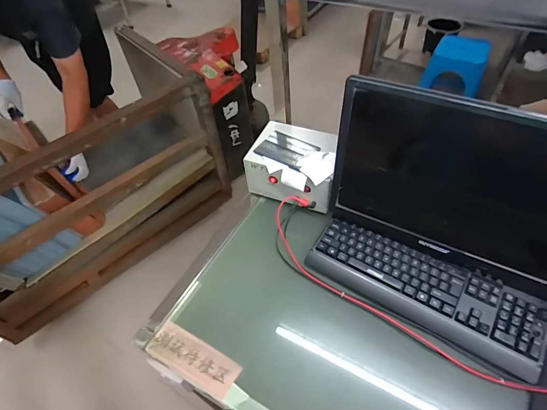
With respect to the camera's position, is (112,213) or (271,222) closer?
(271,222)

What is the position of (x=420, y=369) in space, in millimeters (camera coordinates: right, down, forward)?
(265, 295, 608)

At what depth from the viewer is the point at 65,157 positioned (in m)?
1.066

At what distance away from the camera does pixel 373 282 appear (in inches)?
26.14

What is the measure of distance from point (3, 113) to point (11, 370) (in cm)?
98.4

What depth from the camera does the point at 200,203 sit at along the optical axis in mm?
1664

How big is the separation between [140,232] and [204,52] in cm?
80.9

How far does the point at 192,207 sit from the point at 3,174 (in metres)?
0.756

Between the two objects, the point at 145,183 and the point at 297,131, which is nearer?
the point at 297,131

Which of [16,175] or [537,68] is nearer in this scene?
[16,175]

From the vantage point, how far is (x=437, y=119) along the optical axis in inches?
43.82

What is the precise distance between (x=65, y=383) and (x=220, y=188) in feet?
3.278

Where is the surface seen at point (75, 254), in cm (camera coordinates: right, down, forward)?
(-75.5, 18.8, 133.3)

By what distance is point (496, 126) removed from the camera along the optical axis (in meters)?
0.834

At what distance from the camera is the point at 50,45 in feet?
3.796

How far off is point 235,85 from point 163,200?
22.06 inches

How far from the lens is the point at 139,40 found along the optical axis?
1.386m

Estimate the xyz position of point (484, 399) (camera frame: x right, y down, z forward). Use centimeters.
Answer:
(35.3, 32.5, 56.2)

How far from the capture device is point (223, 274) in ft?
2.444

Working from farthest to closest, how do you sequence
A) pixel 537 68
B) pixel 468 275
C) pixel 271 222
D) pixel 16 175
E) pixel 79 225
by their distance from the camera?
pixel 537 68, pixel 79 225, pixel 16 175, pixel 271 222, pixel 468 275

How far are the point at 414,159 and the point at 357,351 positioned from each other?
2.778ft

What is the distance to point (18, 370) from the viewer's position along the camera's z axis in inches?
54.10

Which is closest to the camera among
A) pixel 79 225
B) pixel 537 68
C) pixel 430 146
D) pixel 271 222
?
pixel 271 222
